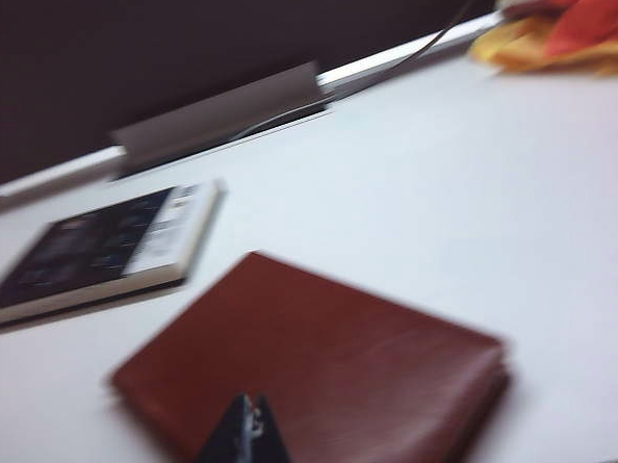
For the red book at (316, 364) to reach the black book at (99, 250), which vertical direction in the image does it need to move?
up
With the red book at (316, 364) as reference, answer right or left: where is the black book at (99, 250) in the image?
left
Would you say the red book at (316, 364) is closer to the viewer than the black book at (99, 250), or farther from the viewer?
closer
